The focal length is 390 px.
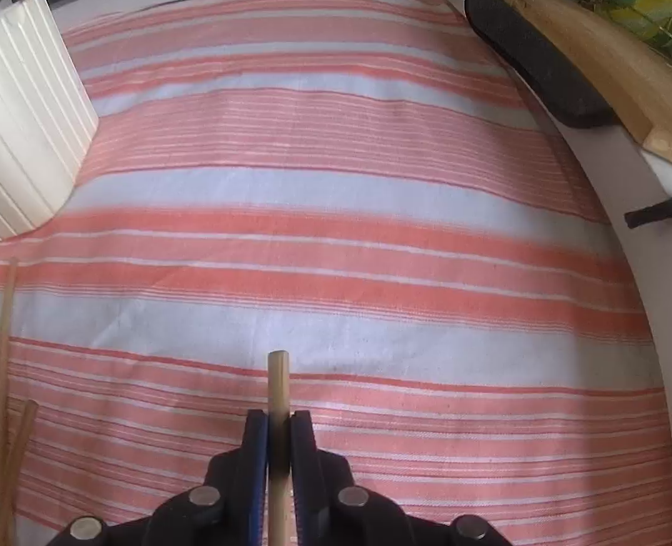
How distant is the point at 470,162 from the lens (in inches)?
8.49

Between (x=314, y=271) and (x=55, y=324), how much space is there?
0.416 feet

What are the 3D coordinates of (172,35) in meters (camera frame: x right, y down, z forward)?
(-0.164, -0.268, 0.336)

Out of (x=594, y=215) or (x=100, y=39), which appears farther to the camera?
(x=100, y=39)

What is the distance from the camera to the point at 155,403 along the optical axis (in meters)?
0.132

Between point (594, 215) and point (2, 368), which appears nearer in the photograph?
point (2, 368)

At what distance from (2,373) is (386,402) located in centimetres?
18.1

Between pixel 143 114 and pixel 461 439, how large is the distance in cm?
27.8

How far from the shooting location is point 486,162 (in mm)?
219

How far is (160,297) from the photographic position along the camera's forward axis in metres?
0.157

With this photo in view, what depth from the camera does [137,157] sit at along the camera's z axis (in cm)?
20.7

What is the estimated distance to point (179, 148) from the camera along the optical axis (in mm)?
209

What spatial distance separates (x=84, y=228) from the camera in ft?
0.581

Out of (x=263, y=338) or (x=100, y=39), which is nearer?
(x=263, y=338)

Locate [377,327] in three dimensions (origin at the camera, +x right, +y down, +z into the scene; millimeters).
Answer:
(17, 22, 154)

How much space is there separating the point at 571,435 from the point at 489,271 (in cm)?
8.4

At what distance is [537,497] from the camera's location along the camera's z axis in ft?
0.384
